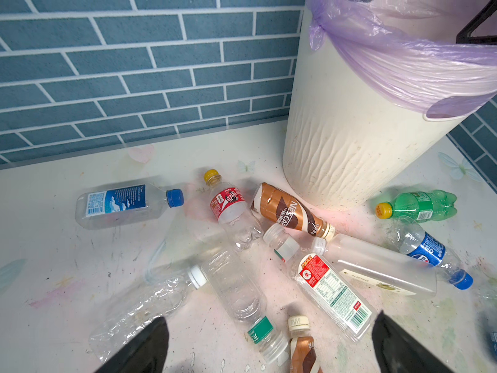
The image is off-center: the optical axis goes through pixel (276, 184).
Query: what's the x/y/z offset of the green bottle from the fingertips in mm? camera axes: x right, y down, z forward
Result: (312, -46, 316)
